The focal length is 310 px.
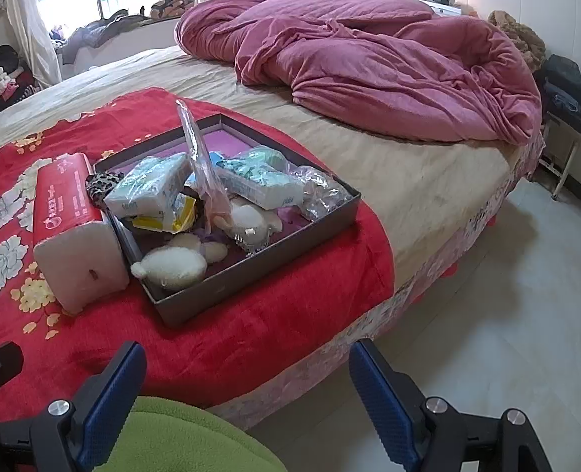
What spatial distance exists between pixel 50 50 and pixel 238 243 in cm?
267.7

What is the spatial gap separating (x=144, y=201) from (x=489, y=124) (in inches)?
26.32

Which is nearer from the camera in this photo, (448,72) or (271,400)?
(271,400)

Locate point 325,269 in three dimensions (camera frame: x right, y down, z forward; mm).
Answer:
(34, 32, 288)

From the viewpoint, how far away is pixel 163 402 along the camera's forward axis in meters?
0.178

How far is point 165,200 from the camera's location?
230 mm

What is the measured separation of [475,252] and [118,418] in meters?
1.150

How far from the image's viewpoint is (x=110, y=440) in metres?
0.068

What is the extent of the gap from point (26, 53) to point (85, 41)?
0.623m

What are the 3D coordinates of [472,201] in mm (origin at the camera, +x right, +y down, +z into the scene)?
(313, -65, 458)

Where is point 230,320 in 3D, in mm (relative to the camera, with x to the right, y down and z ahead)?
(-49, 70, 244)

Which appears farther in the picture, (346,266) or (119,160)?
(119,160)

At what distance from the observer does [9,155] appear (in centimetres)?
49.0

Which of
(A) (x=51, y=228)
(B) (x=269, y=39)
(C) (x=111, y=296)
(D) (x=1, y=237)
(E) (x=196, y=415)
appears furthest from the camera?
(B) (x=269, y=39)

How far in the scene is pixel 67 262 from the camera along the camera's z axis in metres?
0.210

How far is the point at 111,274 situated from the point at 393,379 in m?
0.253

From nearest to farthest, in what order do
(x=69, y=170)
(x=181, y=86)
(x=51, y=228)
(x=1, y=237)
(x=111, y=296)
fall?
(x=51, y=228) → (x=111, y=296) → (x=69, y=170) → (x=1, y=237) → (x=181, y=86)

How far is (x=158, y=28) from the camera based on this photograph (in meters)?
2.310

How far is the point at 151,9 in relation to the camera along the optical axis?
2131 mm

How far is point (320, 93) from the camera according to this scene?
51.7 cm

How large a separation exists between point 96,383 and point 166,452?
0.355ft

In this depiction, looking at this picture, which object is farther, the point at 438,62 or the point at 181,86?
the point at 181,86

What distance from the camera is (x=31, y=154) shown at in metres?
0.509
